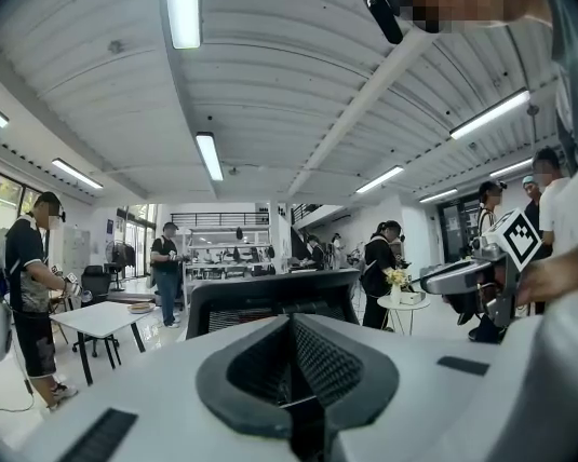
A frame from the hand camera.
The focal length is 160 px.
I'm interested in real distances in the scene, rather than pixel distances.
Question: Straight-line distance, point x=167, y=106 to point x=153, y=308?
Answer: Roughly 2.15 m.

Question: Quick one: point x=153, y=308 nearer the lens than point x=196, y=157? Write 1 for yes and 0 for no.
Answer: 1

Question: Could you check which is nearer to the camera, point x=387, y=199 or point x=167, y=106?
Answer: Point x=167, y=106.

Question: Camera distance of point x=364, y=161?
Answer: Roughly 2.90 m.

Question: Measure point x=257, y=94 to point x=163, y=213, straight line.
Answer: Roughly 5.76 m.

